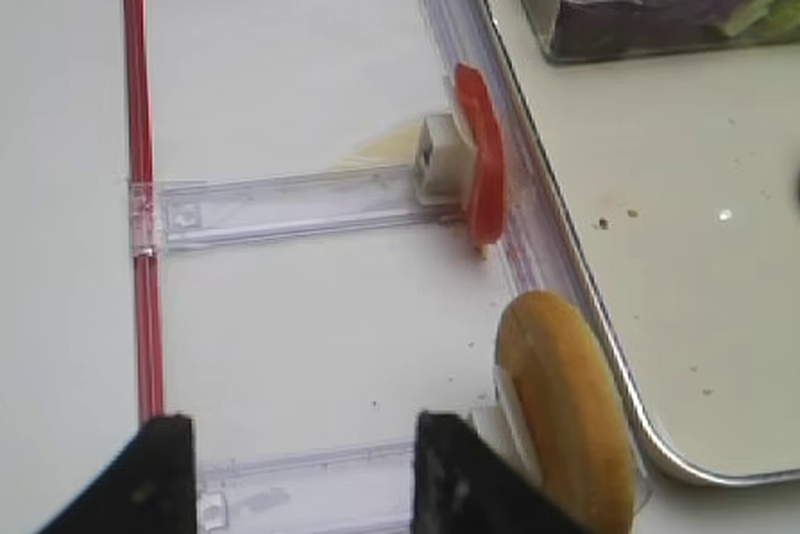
<question>left/right distance from the fingertips to the tray at (734, 319)
I need it in cm.</question>
<answer>18.6 centimeters right</answer>
<question>How far off is the tray at (734, 319) from whoever took this picture (cm)?</question>
<answer>37.5 centimeters</answer>
